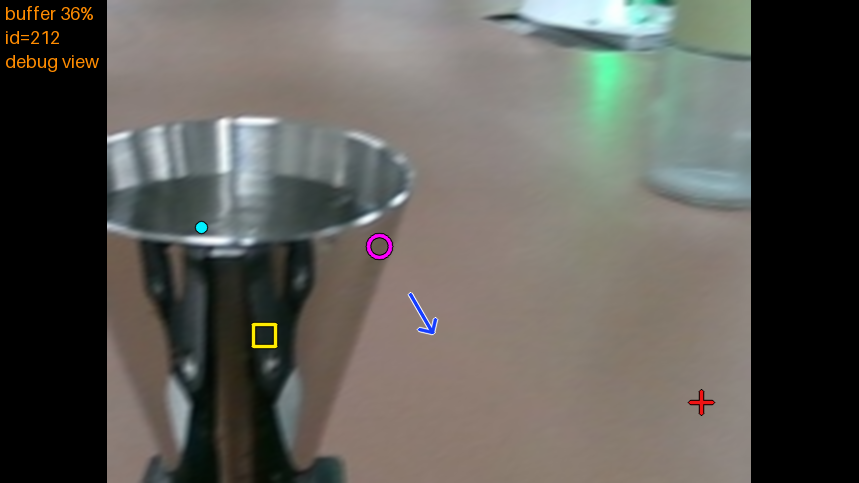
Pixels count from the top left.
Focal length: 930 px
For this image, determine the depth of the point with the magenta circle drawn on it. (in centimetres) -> It's roughly 11.5 cm from the lens.
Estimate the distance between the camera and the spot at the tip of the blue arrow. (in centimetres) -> 36.5 cm, roughly.
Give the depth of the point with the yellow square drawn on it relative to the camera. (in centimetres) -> About 10.8 cm.
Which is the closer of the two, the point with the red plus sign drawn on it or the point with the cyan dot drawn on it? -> The point with the cyan dot drawn on it is nearer.
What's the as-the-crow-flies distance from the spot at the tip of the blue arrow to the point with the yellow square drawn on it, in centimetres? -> Approximately 25.8 cm.
